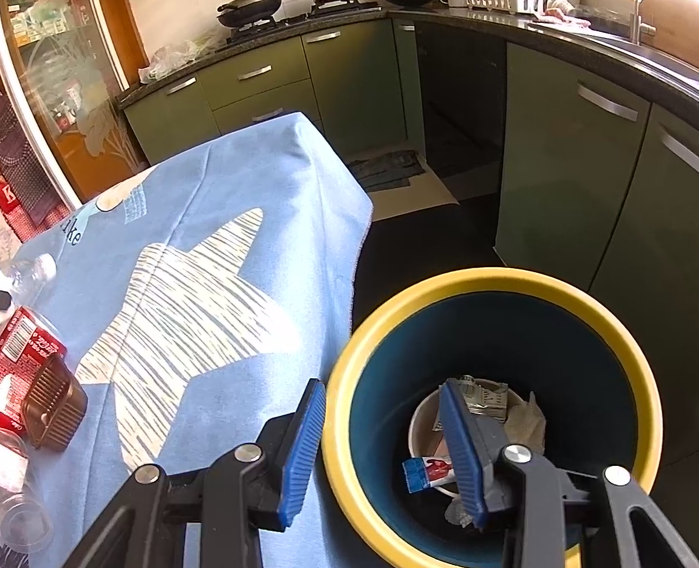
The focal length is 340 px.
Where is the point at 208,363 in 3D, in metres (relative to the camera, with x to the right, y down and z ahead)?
(-0.089, 0.048, 0.198)

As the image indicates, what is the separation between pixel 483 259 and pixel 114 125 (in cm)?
165.3

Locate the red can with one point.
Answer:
[17,352]

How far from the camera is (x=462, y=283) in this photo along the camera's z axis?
0.258 metres

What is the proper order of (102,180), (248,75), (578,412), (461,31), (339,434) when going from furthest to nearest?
(248,75), (102,180), (461,31), (578,412), (339,434)

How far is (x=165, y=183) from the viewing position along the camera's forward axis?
1.257 ft

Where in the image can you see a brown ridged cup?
(53,408)

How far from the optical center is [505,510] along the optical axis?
5.6 cm

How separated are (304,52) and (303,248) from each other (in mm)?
1381

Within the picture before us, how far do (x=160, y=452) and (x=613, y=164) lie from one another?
0.668m

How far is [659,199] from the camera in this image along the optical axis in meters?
0.336

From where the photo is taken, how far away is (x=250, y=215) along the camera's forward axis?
294 mm

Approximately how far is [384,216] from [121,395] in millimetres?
1269

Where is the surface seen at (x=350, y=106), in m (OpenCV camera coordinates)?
(-0.012, -0.832, 1.464)

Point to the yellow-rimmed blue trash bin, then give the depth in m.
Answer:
(497, 285), 0.255 m

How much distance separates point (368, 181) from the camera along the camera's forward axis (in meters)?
1.579

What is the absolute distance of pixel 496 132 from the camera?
780 millimetres

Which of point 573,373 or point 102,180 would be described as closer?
point 573,373

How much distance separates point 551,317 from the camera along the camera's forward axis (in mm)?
243
